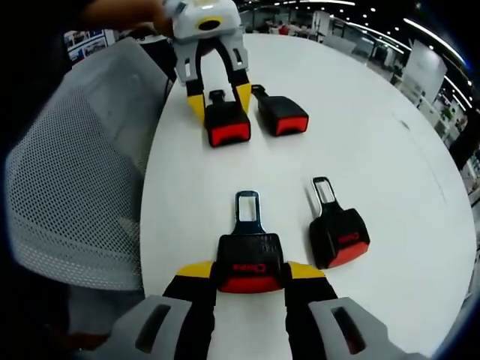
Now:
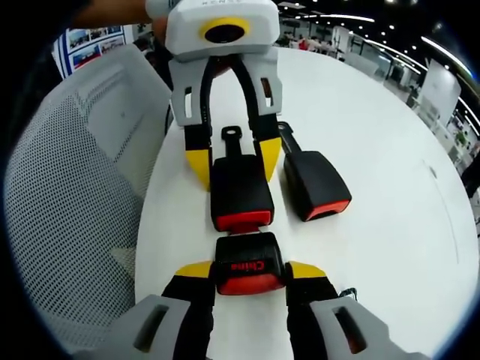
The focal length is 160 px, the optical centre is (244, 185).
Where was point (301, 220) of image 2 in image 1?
[272, 136]
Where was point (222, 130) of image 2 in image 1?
[210, 93]
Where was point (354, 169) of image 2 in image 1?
[318, 111]
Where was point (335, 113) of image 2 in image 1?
[304, 79]
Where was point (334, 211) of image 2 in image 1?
[298, 129]
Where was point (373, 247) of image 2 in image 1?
[340, 160]
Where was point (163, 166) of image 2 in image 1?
[166, 118]
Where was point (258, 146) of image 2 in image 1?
[235, 90]
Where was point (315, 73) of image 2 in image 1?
[291, 53]
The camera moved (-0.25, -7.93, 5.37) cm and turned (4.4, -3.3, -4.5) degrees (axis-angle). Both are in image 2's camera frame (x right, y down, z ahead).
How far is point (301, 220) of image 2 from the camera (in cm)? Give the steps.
In image 1: (272, 136)
Lens distortion: small
With the camera's turn undone = (272, 136) rotated by (-4.4, 3.3, 4.5) degrees = (284, 151)
Shift in y = 151 - 220 = -69 px
Pixels from centre = 151 - 185 = -34 px
Depth = (focal length * move down - pixels from centre * move ahead) / shift = (160 * (-7.93) - (-34) * 5.37) / (-69) = (-1268.8 - (-182.58)) / (-69) = -1086.22 / (-69) = 15.7 cm
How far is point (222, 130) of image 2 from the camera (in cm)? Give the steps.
In image 1: (210, 93)
Lens distortion: too large to triangulate
Depth by eye ~ 22.1 cm
